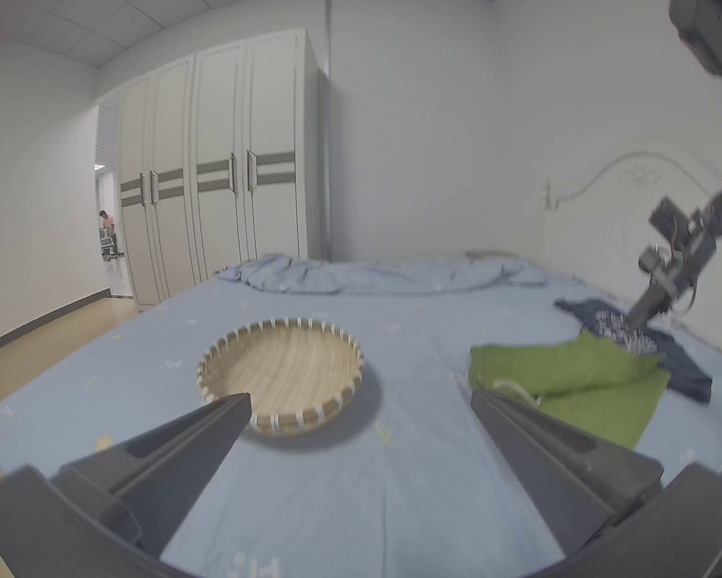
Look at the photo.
[request] Estimate the camera's range to the surface at column 355, row 156. [meters] No need to be exact.
[reply] 1.7 m
[request] Guess how far the surface at column 421, row 150 is from the lens. [meters] No need to be exact.
[reply] 1.7 m
[request] At what distance from the camera does the surface at column 163, row 255 appear? [meters] No need to be exact.
[reply] 1.4 m
